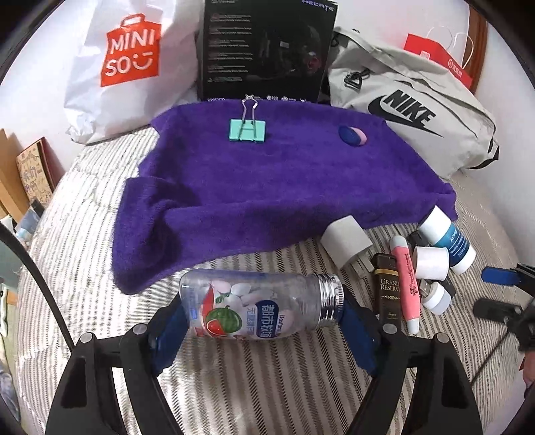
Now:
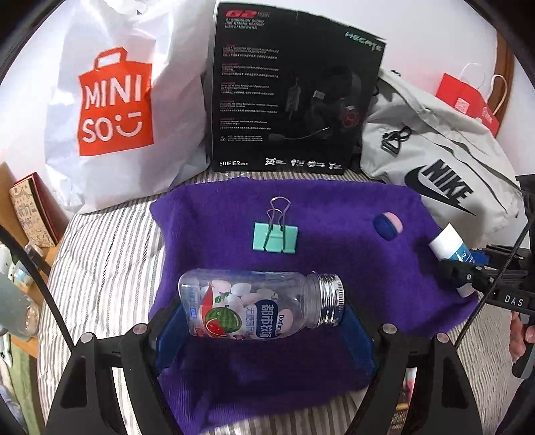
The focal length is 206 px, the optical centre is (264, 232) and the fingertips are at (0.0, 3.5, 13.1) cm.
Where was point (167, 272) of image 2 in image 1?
[159, 154]
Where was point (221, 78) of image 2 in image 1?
[209, 36]
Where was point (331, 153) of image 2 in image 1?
[300, 90]
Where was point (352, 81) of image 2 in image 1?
[311, 33]
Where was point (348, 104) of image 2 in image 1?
[309, 51]
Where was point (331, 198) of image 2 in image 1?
[299, 115]
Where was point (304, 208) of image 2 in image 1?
[274, 121]
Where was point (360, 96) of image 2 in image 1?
[320, 46]
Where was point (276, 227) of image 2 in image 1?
[248, 122]
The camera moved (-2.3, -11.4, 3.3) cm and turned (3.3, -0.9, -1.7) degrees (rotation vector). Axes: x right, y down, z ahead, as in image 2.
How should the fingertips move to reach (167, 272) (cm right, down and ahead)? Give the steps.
Same point in image 1: (159, 154)
Lens distortion: too large to triangulate
Depth by eye: about 14.3 cm
Right of the camera: about -7.5 cm
Down from the camera: about 3.1 cm
Offset = (right, down, depth) - fingertips = (-7.5, 3.1, 14.3) - (0.0, 3.5, 13.1) = (-7.5, -0.4, 1.2) cm
Between the fingers? no
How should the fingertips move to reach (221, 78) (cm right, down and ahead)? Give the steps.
Same point in image 1: (209, 36)
Lens distortion: too large to triangulate
Depth by eye: about 17.8 cm
Right of the camera: about -4.8 cm
Down from the camera: about -17.1 cm
Offset = (right, down, depth) - fingertips = (-4.8, -17.1, 17.8) - (0.0, 3.5, 13.1) = (-4.8, -20.6, 4.7) cm
Between the fingers? no
